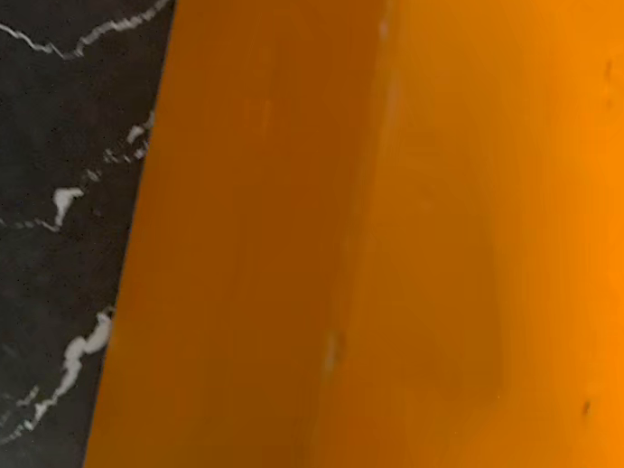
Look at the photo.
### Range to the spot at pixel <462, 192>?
11.0 cm

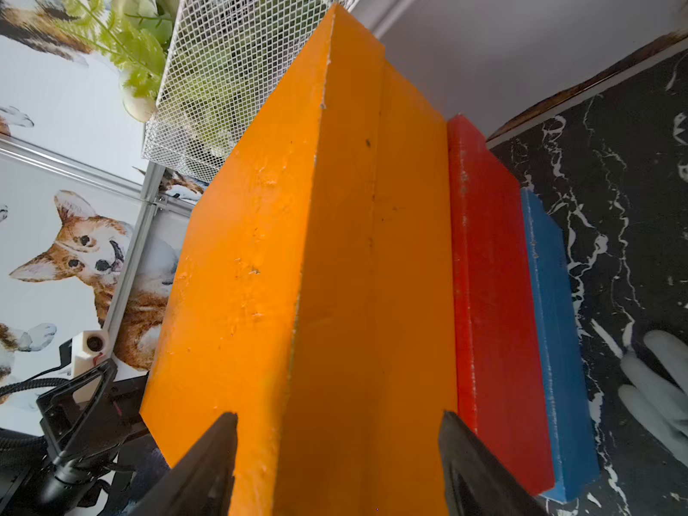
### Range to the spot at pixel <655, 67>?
33.5 cm

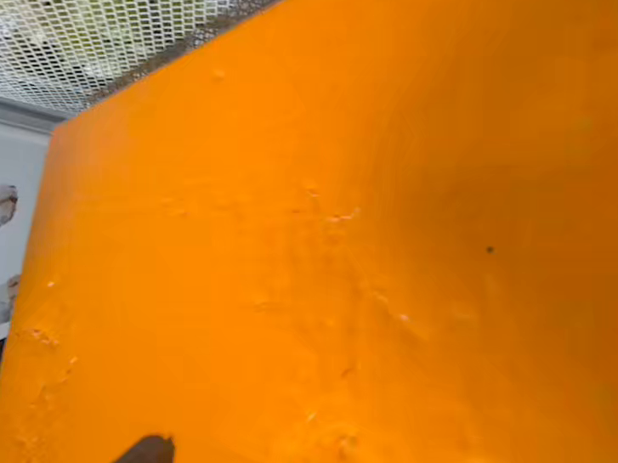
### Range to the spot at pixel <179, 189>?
22.6 cm

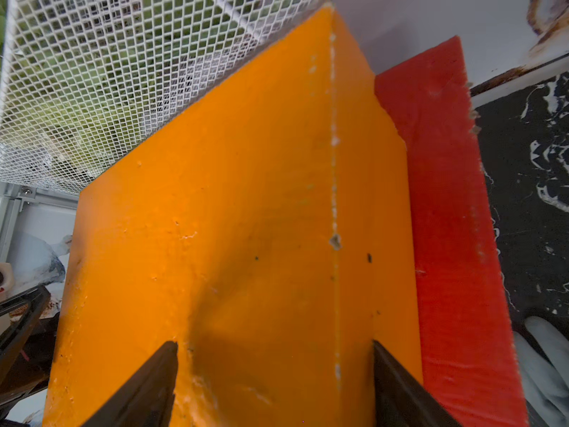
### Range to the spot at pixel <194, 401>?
9.3 cm

